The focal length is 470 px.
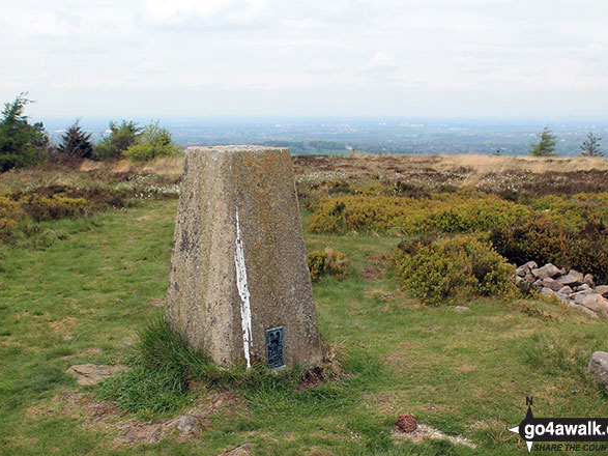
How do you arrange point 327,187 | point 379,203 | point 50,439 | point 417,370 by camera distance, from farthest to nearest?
point 327,187 > point 379,203 > point 417,370 > point 50,439

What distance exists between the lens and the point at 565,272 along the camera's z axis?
28.8 ft

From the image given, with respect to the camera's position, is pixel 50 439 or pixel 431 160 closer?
pixel 50 439

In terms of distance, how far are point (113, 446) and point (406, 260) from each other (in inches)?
255

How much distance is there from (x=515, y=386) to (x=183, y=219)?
3440 mm

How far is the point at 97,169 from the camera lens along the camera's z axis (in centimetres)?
2604

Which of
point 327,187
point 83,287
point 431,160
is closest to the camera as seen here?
point 83,287

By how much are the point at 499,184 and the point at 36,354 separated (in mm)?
18793

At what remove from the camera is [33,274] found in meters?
8.74

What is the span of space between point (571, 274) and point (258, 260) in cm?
701

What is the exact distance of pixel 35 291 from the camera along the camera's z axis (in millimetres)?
7824

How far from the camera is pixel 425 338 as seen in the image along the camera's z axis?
6.00 meters

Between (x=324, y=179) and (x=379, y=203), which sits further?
(x=324, y=179)

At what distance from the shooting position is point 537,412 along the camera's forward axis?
3.79 metres

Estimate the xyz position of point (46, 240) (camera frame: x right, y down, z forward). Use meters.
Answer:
(-5.91, 0.30, 10.73)

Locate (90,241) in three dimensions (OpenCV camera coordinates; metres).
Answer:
(-5.15, 0.34, 11.30)

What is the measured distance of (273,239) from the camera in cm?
419

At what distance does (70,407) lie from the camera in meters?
4.12

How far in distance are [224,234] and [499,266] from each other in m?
5.77

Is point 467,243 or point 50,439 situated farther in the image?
point 467,243

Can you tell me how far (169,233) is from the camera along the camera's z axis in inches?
488

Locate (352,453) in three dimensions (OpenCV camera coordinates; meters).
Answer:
(0.34, 1.59, 3.30)

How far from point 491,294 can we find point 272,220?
193 inches
